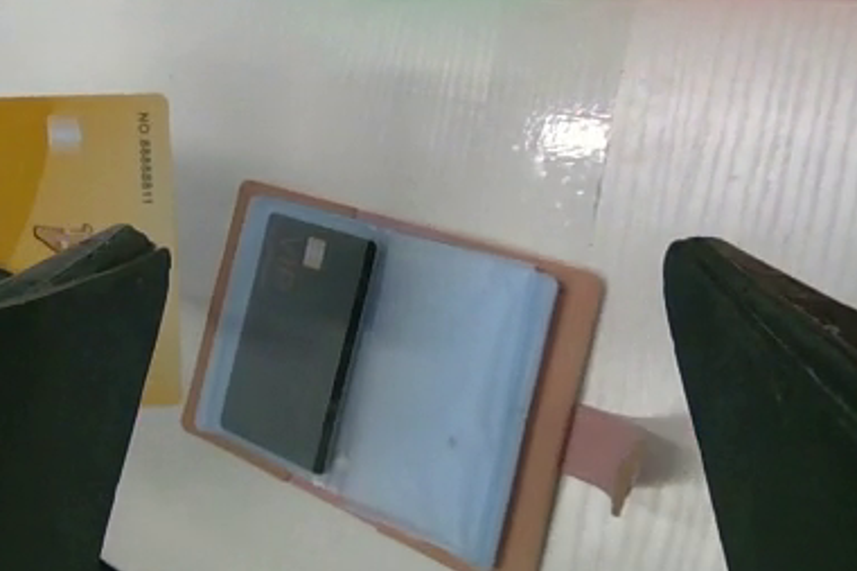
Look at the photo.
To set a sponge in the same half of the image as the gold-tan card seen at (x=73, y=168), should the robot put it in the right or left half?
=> Left
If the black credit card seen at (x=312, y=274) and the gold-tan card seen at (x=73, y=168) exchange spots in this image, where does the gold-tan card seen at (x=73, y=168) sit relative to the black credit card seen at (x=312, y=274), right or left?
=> Right
